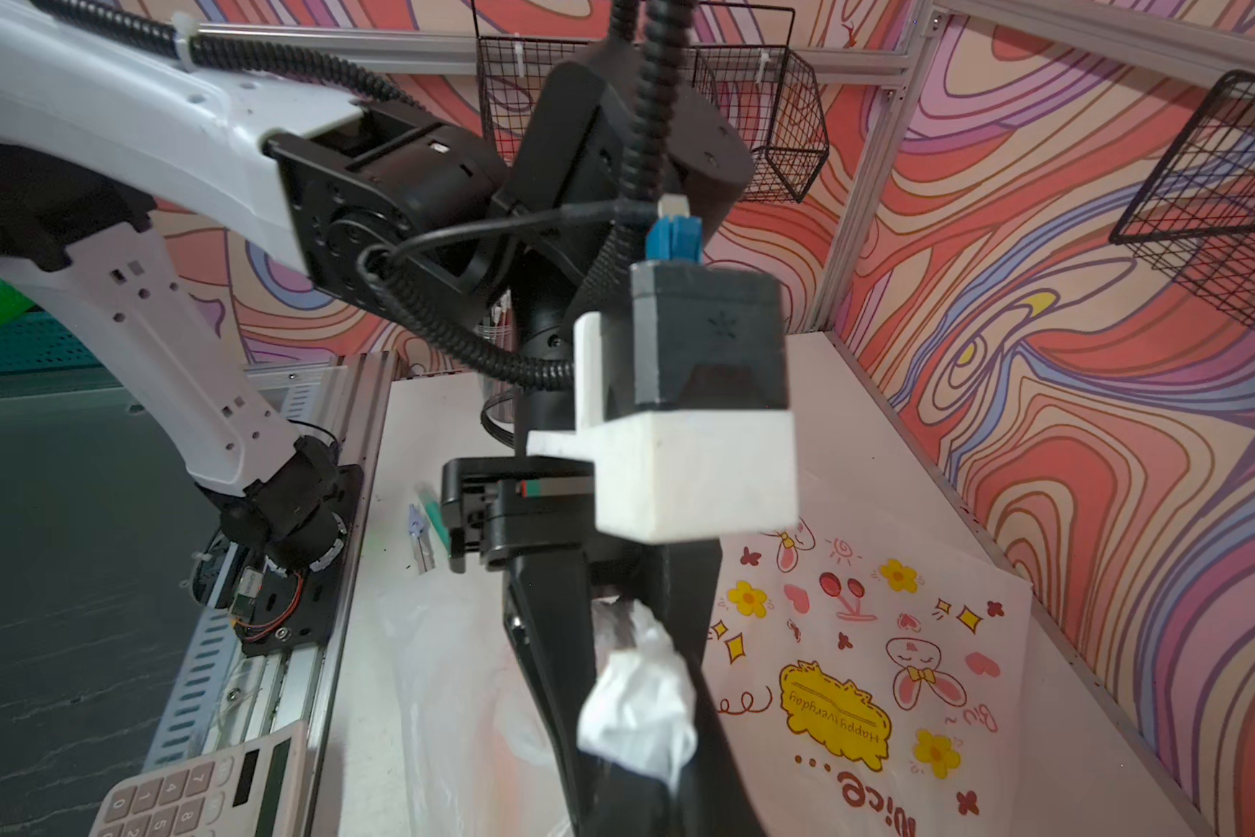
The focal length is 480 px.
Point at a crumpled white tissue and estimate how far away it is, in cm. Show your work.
Position in the image: (636, 707)
Opposite edges: (593, 686), (695, 698)
Size in pixels = √((695 − 593)² + (698 − 686)²) = 103 px
True size ≈ 1.7 cm
Depth = focal length × true size / size in pixels = 480 × 1.7 / 103 = 7.9 cm
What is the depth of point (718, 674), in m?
0.459
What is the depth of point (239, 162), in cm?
18.3
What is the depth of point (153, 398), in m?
0.330
